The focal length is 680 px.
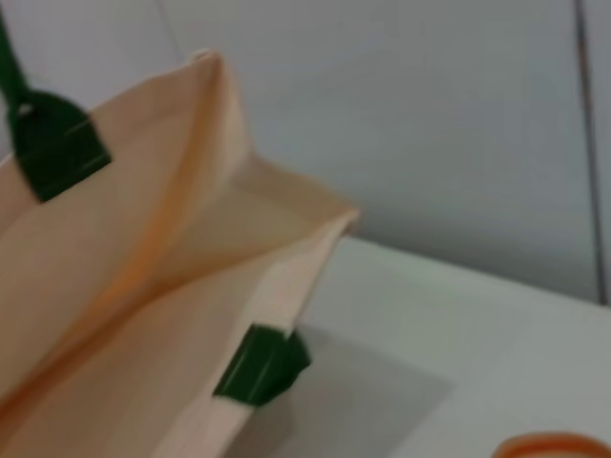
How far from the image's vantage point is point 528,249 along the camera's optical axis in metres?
0.506

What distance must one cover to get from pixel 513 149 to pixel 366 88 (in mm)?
128

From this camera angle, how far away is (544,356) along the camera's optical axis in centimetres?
41.0

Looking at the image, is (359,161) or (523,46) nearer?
(523,46)

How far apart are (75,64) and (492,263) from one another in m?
0.581

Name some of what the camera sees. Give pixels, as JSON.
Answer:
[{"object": "bag", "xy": [118, 303]}]

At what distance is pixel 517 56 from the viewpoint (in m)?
0.426

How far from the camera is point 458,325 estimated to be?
45.3 cm

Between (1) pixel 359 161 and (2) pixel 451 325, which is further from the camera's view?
(1) pixel 359 161

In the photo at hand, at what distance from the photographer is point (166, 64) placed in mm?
707

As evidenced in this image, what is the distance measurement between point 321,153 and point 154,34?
0.738 feet

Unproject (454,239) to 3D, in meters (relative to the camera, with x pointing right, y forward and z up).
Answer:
(0.123, 0.555, -0.009)

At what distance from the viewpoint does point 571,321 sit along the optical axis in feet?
1.415

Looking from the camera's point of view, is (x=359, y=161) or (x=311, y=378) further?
(x=359, y=161)

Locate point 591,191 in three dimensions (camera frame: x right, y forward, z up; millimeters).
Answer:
(186, 441, 24)

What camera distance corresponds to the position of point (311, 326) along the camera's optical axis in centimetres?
48.8

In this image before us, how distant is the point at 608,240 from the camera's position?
45.4 centimetres

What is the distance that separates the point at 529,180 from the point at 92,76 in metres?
0.573
